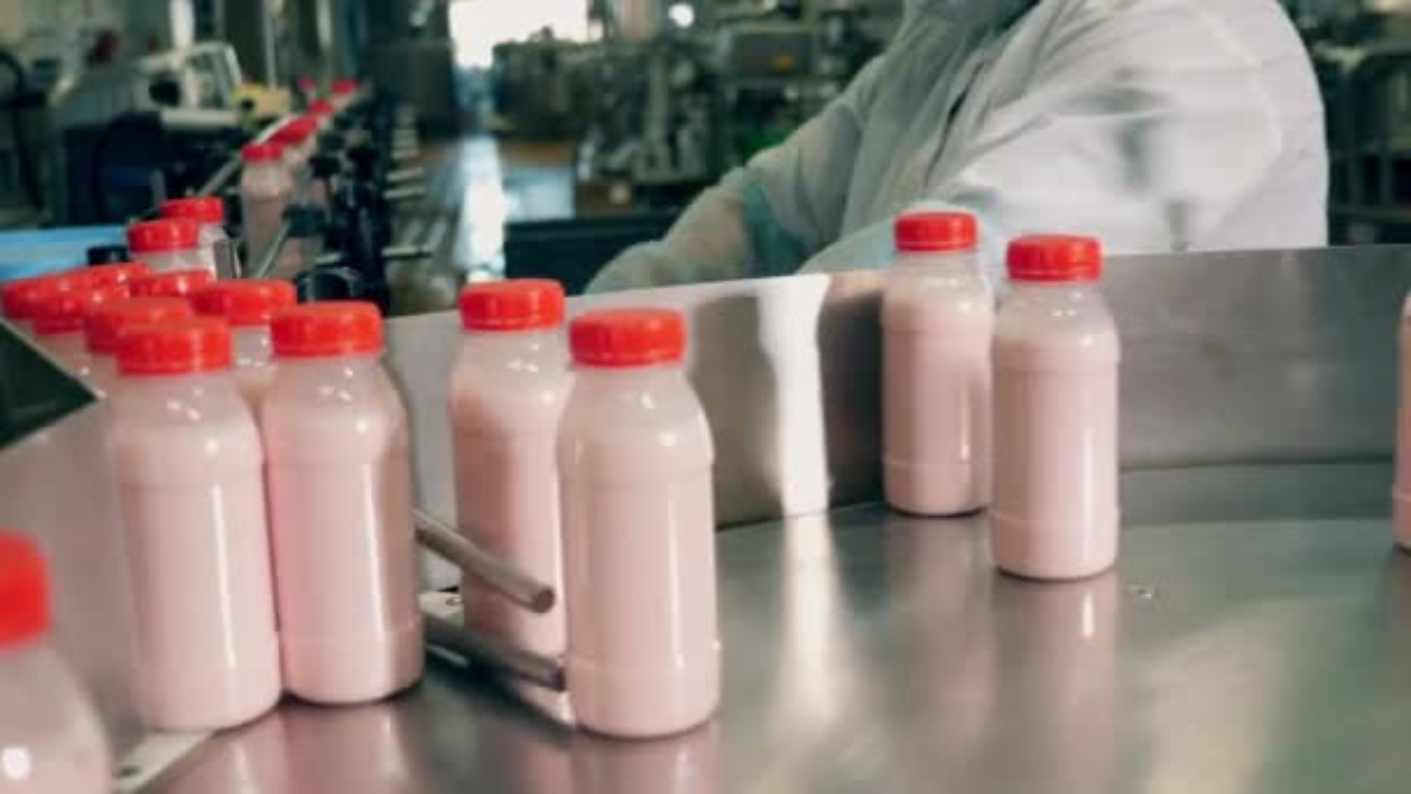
(1) Please give distance of the red bottle cap at <627, 337> from the plastic bottle at <514, 451>. I need it in metres. Reply in plain English.
Solution: About 0.101 m, straight-line.
(2) Camera-to-red bottle cap at <627, 337> range in metres? Reply in plain English.
Solution: Roughly 0.839 m from the viewpoint.
(3) How far back from the lens is point <957, 293> in metres? Reply in plain English.
Solution: Point <957, 293> sits about 1.113 m away.
(4) The plastic bottle at <514, 451> — depth in metres? Reply in plain English.
Solution: Roughly 0.919 m.
(5) Is point <70, 409> nearer than 0.47 m to the camera or not?
Solution: No.
(6) Are the camera and point <1187, 133> less than 1 m apart?
Solution: No.
